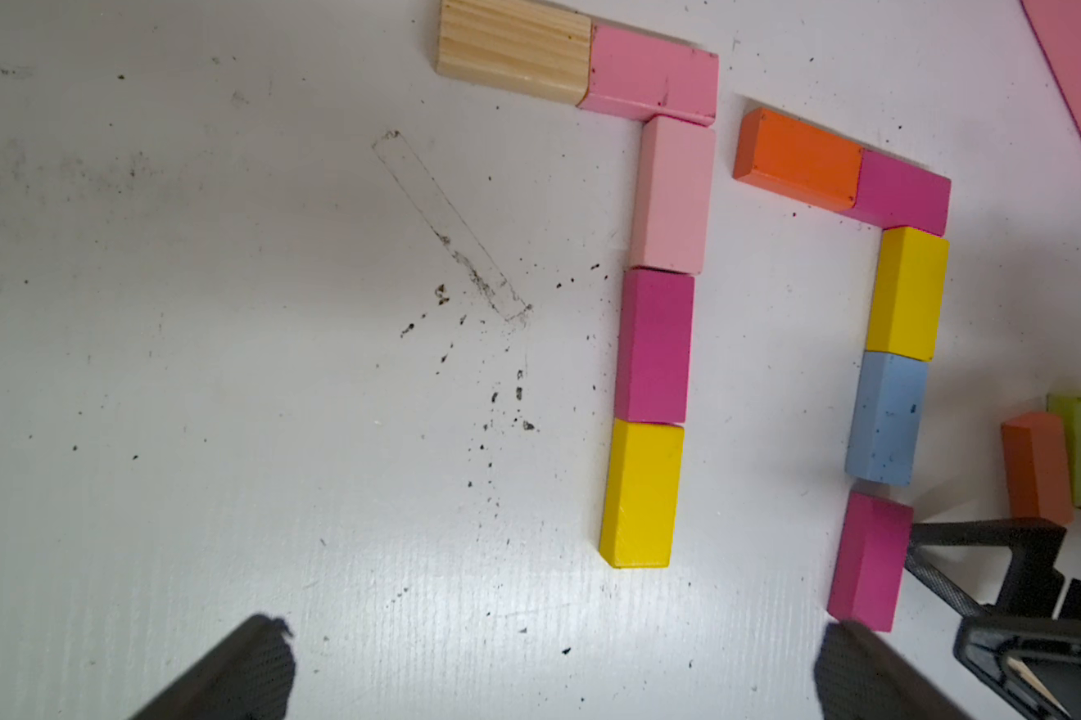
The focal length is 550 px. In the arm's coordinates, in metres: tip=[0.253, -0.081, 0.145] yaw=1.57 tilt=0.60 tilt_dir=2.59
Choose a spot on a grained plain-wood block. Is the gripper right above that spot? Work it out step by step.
Grained plain-wood block: pixel (513, 52)
Where the gripper would land: (446, 479)
Error right in the picture ≈ 0.022 m
Error up in the picture ≈ 0.158 m
Picture right, in the arm's axes = (cos(yaw), sin(yaw)) = (cos(1.57), sin(1.57)) = (0.001, 1.000)
Picture up, in the arm's axes = (-sin(yaw), cos(yaw)) = (-1.000, 0.001)
Move = error right * picture right + error up * picture up = 0.022 * (0.001, 1.000) + 0.158 * (-1.000, 0.001) = (-0.158, 0.022) m
New position = tip + move = (0.253, -0.081) + (-0.158, 0.022) = (0.095, -0.059) m
Length of the move = sqrt((-0.158)^2 + 0.022^2) = 0.160 m
Lined up (within 0.02 m)? 0.160 >= 0.02, so no
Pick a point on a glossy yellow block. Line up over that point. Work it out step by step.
Glossy yellow block: pixel (906, 294)
Where the gripper would land: (446, 479)
Error right in the picture ≈ 0.225 m
Error up in the picture ≈ 0.074 m
Picture right, in the arm's axes = (cos(yaw), sin(yaw)) = (cos(1.57), sin(1.57)) = (0.001, 1.000)
Picture up, in the arm's axes = (-sin(yaw), cos(yaw)) = (-1.000, 0.001)
Move = error right * picture right + error up * picture up = 0.225 * (0.001, 1.000) + 0.074 * (-1.000, 0.001) = (-0.074, 0.225) m
New position = tip + move = (0.253, -0.081) + (-0.074, 0.225) = (0.179, 0.144) m
Length of the move = sqrt((-0.074)^2 + 0.225^2) = 0.237 m
Lined up already (within 0.02 m)? 0.237 >= 0.02, so no
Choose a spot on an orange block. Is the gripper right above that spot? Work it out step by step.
Orange block: pixel (799, 159)
Where the gripper would land: (446, 479)
Error right in the picture ≈ 0.159 m
Error up in the picture ≈ 0.131 m
Picture right, in the arm's axes = (cos(yaw), sin(yaw)) = (cos(1.57), sin(1.57)) = (0.001, 1.000)
Picture up, in the arm's axes = (-sin(yaw), cos(yaw)) = (-1.000, 0.001)
Move = error right * picture right + error up * picture up = 0.159 * (0.001, 1.000) + 0.131 * (-1.000, 0.001) = (-0.131, 0.159) m
New position = tip + move = (0.253, -0.081) + (-0.131, 0.159) = (0.122, 0.078) m
Length of the move = sqrt((-0.131)^2 + 0.159^2) = 0.206 m
Lined up (within 0.02 m)? 0.206 >= 0.02, so no
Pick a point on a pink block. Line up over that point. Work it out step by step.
Pink block: pixel (656, 77)
Where the gripper would land: (446, 479)
Error right in the picture ≈ 0.084 m
Error up in the picture ≈ 0.157 m
Picture right, in the arm's axes = (cos(yaw), sin(yaw)) = (cos(1.57), sin(1.57)) = (0.001, 1.000)
Picture up, in the arm's axes = (-sin(yaw), cos(yaw)) = (-1.000, 0.001)
Move = error right * picture right + error up * picture up = 0.084 * (0.001, 1.000) + 0.157 * (-1.000, 0.001) = (-0.157, 0.084) m
New position = tip + move = (0.253, -0.081) + (-0.157, 0.084) = (0.096, 0.003) m
Length of the move = sqrt((-0.157)^2 + 0.084^2) = 0.178 m
Lined up already (within 0.02 m)? 0.178 >= 0.02, so no
